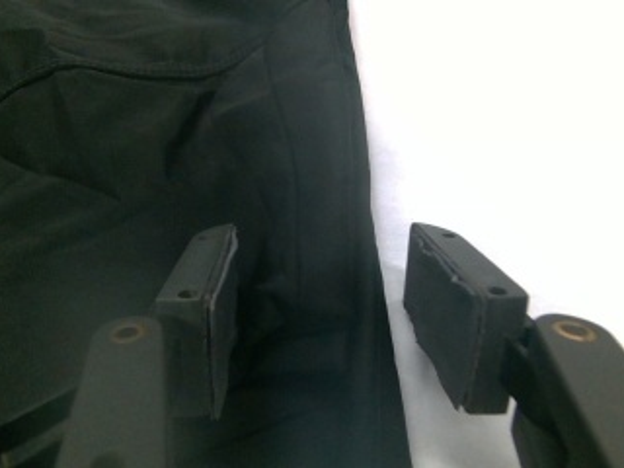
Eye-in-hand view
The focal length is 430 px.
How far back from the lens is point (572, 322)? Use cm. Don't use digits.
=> seven centimetres
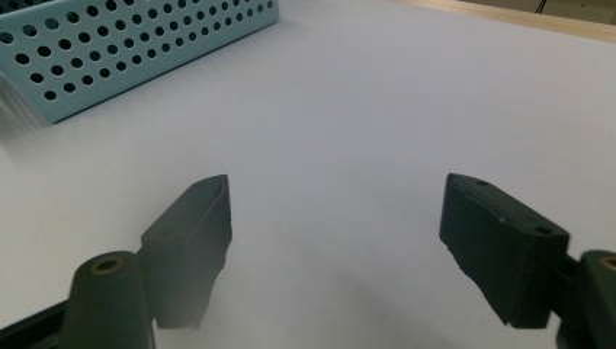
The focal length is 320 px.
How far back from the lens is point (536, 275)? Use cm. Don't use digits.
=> seven centimetres
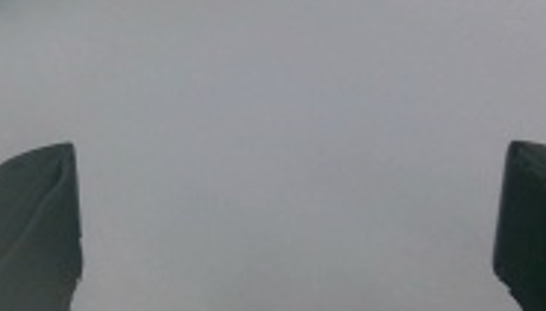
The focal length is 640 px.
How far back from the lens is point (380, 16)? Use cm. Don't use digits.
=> twenty-six centimetres
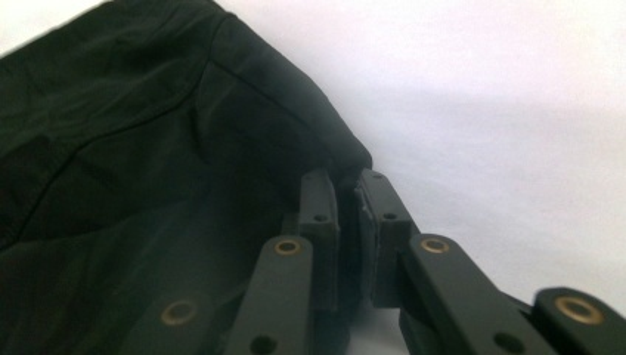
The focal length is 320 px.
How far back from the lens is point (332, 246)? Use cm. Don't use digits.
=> eight centimetres
